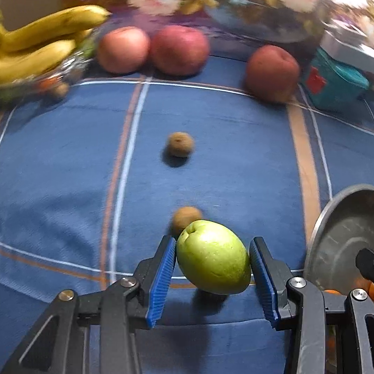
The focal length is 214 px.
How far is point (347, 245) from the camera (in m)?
0.216
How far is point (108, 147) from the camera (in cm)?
20.3
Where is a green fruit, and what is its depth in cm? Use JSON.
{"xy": [212, 262], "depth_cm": 10.0}
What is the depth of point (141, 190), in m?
0.194
